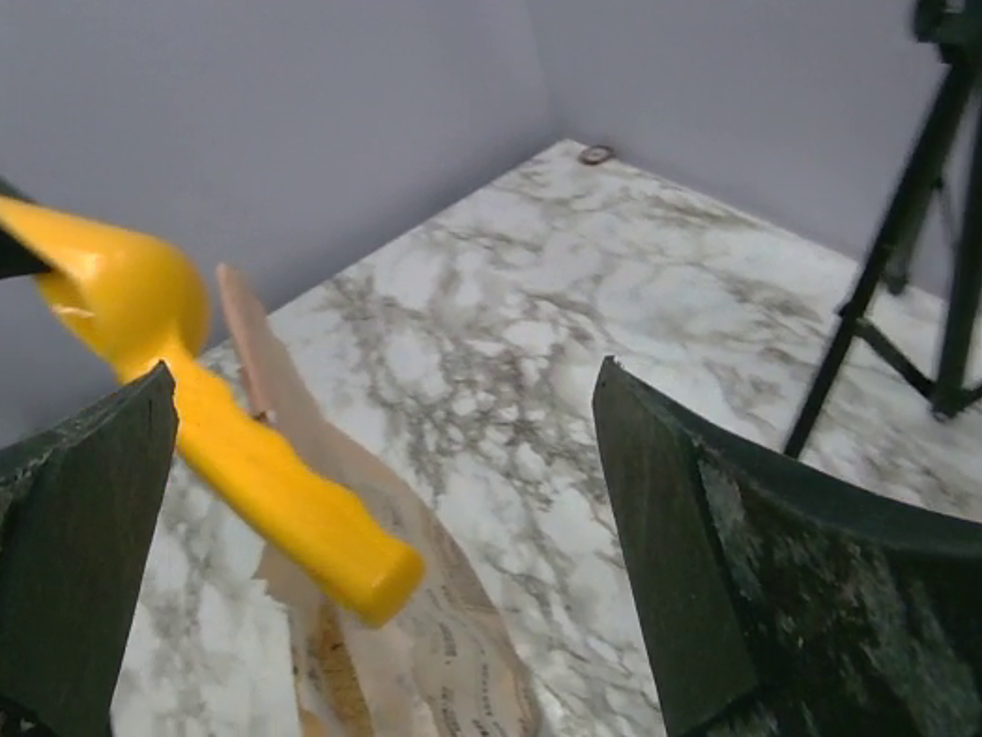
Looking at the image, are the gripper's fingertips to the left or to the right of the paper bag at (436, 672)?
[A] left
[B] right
A

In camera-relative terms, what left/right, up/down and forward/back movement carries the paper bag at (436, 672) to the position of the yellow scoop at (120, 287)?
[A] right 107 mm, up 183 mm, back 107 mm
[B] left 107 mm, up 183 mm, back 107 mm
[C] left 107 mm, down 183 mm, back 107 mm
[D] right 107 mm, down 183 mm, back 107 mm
B

